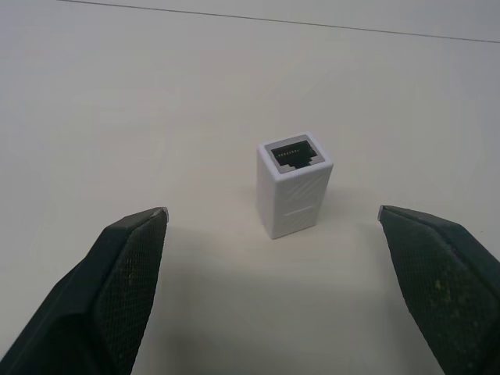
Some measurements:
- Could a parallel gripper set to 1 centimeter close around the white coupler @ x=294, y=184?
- No.
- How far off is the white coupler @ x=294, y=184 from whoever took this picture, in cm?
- About 9.7 centimeters.
